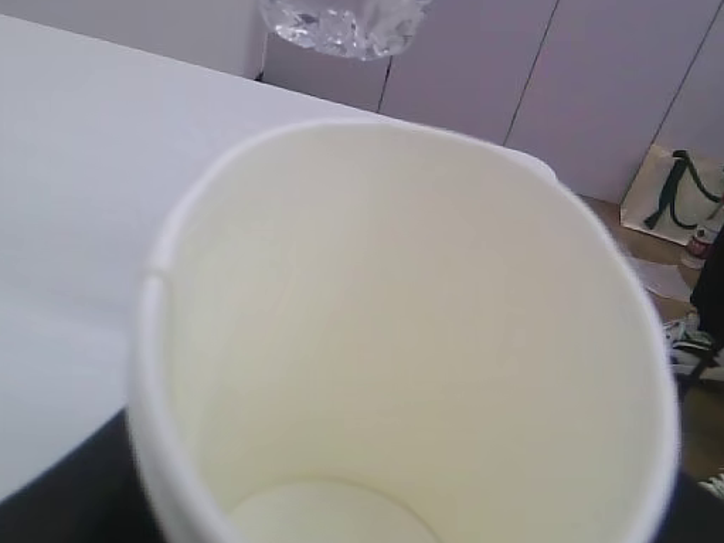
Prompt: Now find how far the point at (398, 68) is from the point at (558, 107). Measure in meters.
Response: I'd say 0.477 meters.

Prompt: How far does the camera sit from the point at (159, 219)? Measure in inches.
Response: Roughly 14.4 inches from the viewpoint.

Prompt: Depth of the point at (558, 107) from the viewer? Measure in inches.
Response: I'd say 79.6 inches.

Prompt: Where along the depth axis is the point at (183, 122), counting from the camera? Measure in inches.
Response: Somewhere near 18.0 inches.

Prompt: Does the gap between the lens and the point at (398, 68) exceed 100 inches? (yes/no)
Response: No

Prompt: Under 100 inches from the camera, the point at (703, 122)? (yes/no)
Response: Yes

